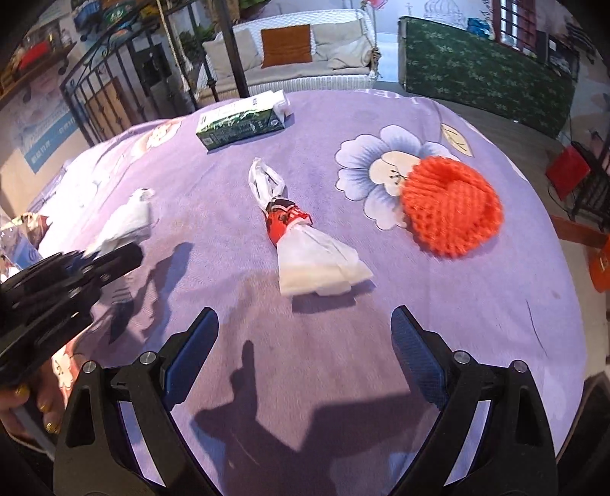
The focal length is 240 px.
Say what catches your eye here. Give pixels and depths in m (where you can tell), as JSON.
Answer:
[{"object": "orange foam net", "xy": [452, 206]}, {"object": "twisted red-and-white wrapper", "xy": [301, 237], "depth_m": 0.148}, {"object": "purple floral cloth", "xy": [477, 313], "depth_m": 0.122}, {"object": "green milk carton", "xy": [244, 118], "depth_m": 0.266}]

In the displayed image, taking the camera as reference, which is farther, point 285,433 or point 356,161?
point 356,161

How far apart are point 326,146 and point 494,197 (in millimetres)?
180

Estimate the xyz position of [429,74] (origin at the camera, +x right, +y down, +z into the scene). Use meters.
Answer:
(1.031, -1.460, 1.379)

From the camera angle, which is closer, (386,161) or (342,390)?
(342,390)

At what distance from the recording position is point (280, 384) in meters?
0.122

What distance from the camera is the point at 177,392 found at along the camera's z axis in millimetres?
63

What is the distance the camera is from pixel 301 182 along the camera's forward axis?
22.0 centimetres

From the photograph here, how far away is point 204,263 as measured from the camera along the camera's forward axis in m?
0.182

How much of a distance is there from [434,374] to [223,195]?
231 mm

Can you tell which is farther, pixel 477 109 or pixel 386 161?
pixel 477 109

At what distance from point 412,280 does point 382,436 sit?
10.3 centimetres

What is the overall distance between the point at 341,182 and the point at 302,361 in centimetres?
15.6

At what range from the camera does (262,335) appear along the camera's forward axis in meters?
0.143

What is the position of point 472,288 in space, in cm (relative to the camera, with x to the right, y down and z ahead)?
(11.6, 2.9, 13.4)

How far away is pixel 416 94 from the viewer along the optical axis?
156.9cm

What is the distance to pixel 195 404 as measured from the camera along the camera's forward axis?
11.6 cm

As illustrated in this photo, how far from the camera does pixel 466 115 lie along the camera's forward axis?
1322 mm
